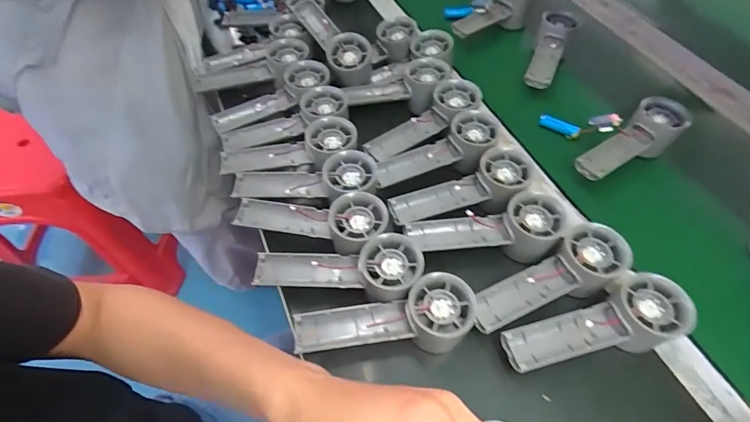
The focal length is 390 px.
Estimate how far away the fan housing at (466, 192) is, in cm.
43.5
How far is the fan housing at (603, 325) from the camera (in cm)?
36.0
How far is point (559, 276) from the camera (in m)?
0.360
